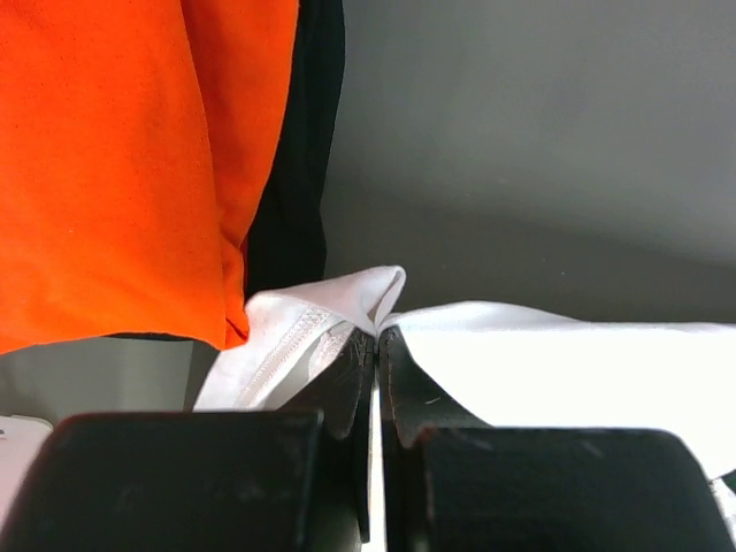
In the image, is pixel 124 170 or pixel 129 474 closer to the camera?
pixel 129 474

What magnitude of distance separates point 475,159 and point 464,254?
0.047m

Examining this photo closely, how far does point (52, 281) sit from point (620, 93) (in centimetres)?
22.7

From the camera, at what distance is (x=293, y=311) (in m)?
0.156

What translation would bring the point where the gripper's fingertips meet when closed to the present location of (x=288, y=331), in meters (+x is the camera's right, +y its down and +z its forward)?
(-0.031, 0.000, 0.010)

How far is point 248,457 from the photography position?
0.032 meters

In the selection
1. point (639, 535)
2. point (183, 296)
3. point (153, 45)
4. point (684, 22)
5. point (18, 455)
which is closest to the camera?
point (639, 535)

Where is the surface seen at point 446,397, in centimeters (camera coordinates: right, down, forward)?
(1.4, 2.3, 8.7)

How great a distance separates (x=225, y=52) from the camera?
0.114 metres

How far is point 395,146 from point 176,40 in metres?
0.104

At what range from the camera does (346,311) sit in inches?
5.57

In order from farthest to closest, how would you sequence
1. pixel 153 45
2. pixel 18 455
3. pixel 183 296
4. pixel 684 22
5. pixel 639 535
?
pixel 18 455
pixel 684 22
pixel 183 296
pixel 153 45
pixel 639 535

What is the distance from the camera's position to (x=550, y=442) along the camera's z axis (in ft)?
0.107

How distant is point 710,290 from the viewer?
25.1 cm

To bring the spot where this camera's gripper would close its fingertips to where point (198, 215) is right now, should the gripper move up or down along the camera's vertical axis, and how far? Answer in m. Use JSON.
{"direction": "up", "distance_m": 0.037}

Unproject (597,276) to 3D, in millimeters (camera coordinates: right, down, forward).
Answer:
(118, 0, 237)

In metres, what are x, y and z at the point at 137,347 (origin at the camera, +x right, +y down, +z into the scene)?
(-0.119, 0.036, 0.224)

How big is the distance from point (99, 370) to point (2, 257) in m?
0.119

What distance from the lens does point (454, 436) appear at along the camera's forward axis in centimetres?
3.3

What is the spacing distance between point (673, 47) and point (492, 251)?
0.369 ft

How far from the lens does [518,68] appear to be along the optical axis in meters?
0.182

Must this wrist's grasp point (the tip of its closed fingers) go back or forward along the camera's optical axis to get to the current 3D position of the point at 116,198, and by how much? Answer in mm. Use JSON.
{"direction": "back", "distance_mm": 27}

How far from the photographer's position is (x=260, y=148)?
0.433 ft

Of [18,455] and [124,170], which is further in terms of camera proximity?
[18,455]

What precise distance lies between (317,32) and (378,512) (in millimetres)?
143

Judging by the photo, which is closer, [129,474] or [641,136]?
[129,474]

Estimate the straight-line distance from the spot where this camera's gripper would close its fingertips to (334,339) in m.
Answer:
0.015
